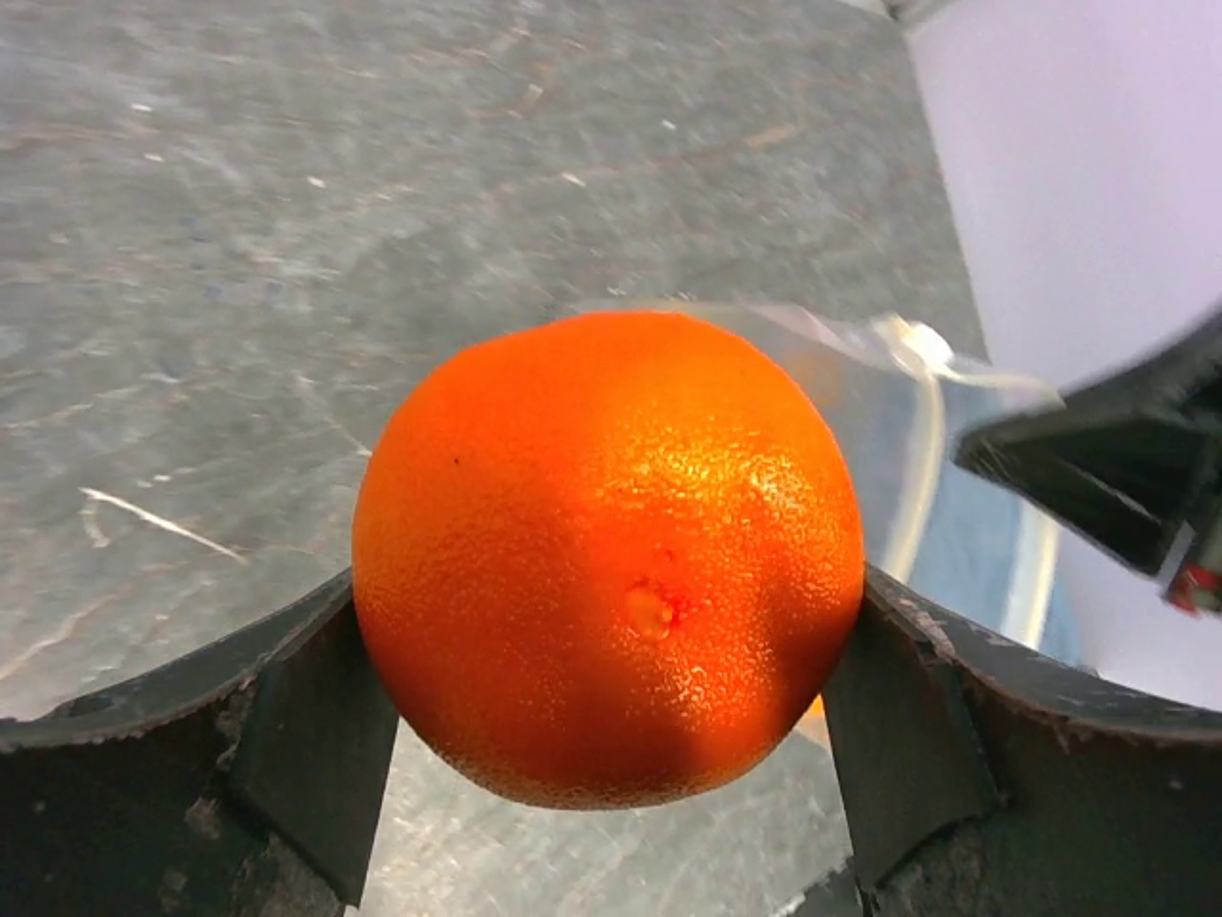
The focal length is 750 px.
[request] Test: the round orange toy fruit width greater than 0.05 metres?
[reply] Yes
[request] In this picture, how far from the camera is the round orange toy fruit?
[reply] About 0.09 metres
